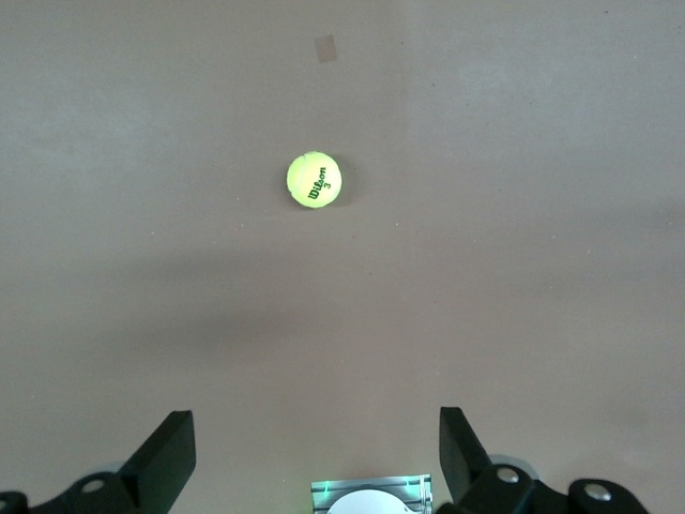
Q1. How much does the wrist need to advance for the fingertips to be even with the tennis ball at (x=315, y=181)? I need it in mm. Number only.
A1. 340

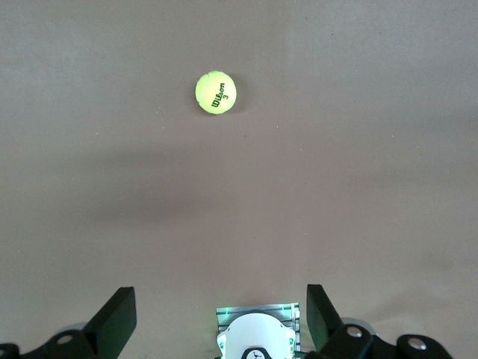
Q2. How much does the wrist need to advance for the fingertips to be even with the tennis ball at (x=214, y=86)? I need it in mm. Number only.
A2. 307

